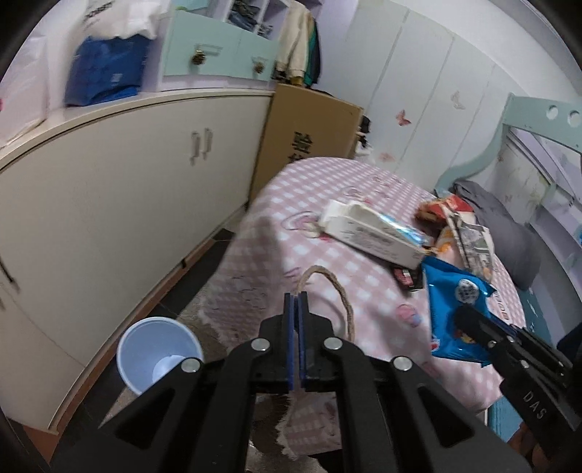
Need the farther of the point at 355,333 and the spot near 364,291 from the camera. Tell me briefly. The spot near 364,291 is more distant.
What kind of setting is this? A cluttered room in a home
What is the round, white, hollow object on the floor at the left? It is a white bowl or basin.
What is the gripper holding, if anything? A shiny blue packet
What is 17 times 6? 102
